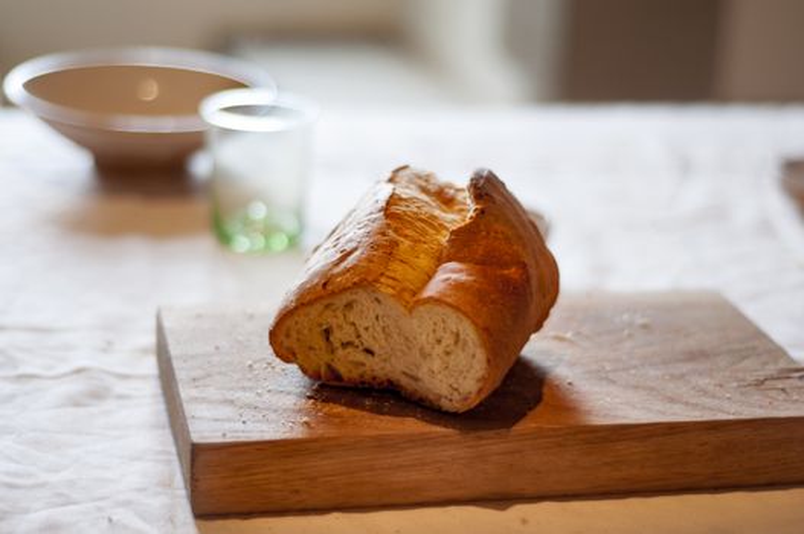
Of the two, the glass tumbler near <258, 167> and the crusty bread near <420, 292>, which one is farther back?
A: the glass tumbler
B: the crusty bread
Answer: A
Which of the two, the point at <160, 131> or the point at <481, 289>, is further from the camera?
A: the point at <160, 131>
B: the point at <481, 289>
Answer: A
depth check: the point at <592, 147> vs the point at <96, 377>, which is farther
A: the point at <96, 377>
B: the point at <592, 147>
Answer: B
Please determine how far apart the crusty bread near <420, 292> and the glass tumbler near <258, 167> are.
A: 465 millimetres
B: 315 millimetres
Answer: B
